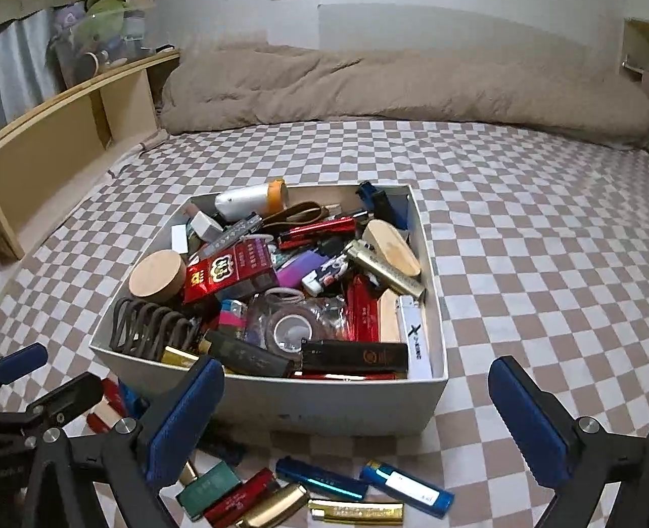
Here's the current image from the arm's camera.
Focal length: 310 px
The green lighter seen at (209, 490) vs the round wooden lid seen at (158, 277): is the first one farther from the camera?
no

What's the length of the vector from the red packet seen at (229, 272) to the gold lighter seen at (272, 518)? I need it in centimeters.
21.6

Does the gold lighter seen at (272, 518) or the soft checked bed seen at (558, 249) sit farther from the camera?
soft checked bed

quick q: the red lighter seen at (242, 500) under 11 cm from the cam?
no

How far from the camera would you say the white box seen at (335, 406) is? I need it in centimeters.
20.5

